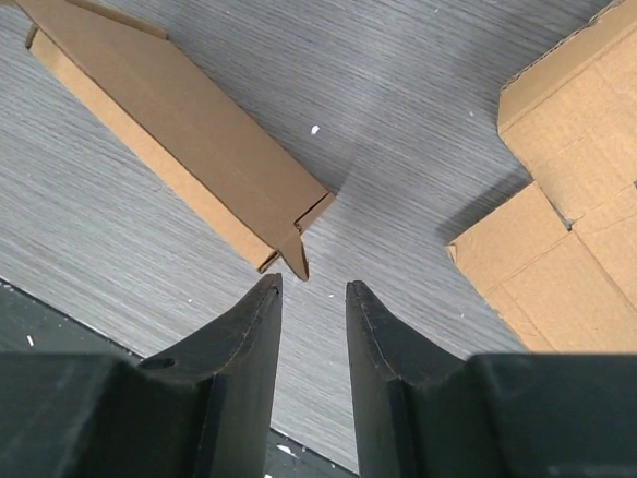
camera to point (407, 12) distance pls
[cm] 21.1 cm.
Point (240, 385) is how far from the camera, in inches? I'd estimate 2.9 in.
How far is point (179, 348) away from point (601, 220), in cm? Somewhere around 21.8 cm.
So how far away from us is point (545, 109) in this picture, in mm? Looks like 208 mm.
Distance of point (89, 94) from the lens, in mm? About 158 mm from the camera.
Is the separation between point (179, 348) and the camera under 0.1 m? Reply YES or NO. YES
